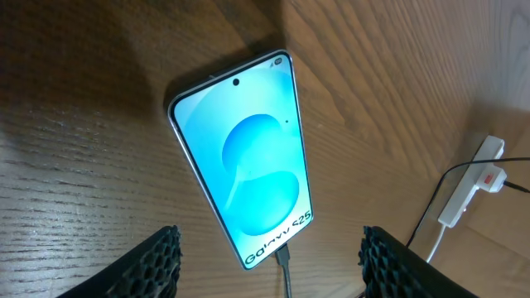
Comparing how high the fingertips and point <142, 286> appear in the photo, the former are higher.
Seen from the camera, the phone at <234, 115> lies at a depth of 14cm.
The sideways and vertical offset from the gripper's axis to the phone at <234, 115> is 2cm to the left and 3cm up.
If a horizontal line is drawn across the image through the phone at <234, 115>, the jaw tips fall below it.
